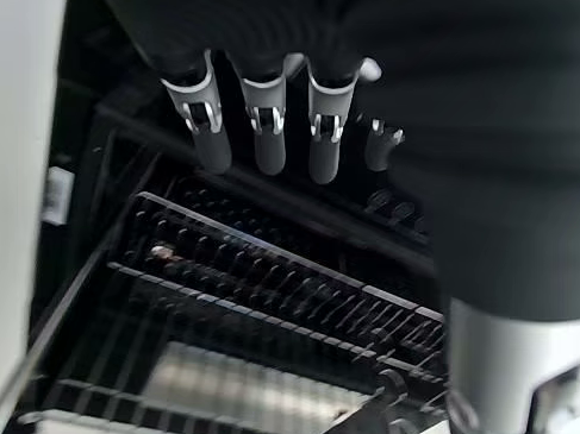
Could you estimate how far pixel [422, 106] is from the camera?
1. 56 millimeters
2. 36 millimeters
1
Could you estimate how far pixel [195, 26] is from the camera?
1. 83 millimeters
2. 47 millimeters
1
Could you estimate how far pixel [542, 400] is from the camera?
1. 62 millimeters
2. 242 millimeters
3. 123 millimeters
1
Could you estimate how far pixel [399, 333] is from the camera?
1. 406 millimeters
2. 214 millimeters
1
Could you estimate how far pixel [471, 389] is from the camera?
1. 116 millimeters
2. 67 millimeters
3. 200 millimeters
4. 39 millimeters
2
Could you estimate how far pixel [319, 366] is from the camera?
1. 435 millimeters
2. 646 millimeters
1
